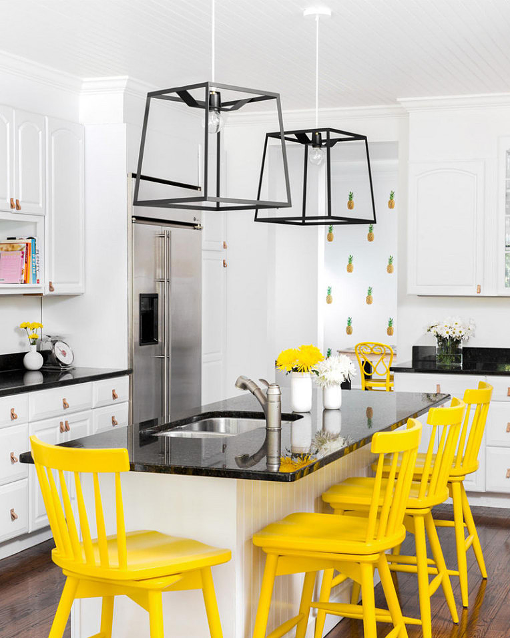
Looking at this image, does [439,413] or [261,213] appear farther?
[261,213]

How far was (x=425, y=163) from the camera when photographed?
5.80 metres

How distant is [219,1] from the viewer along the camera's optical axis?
12.1 ft

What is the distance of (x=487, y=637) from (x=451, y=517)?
1870 mm

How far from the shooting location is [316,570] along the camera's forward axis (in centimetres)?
266

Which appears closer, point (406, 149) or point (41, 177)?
point (41, 177)

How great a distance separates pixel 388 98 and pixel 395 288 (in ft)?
16.3

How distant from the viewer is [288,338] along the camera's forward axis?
802 centimetres

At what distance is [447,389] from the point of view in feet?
17.8

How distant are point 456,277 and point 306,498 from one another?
116 inches

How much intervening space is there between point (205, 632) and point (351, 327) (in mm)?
8262

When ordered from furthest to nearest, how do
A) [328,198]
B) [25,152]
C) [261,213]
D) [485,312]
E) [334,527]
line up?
[261,213] > [485,312] > [25,152] > [328,198] > [334,527]

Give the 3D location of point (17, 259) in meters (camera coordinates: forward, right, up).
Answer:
(4.77, -1.37, 0.34)

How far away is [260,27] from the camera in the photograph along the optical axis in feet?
13.5

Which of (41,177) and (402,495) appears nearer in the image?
(402,495)

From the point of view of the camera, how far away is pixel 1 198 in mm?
4559

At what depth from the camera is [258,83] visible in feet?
17.3

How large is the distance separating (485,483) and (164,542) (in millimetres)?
3312

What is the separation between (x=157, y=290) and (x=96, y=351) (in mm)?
573

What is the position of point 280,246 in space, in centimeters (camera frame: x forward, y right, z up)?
(866, 27, 76)

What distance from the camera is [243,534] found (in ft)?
8.76

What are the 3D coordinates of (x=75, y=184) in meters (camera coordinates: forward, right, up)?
(5.19, -1.13, 0.85)

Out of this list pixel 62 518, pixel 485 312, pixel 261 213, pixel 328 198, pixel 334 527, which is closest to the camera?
pixel 62 518
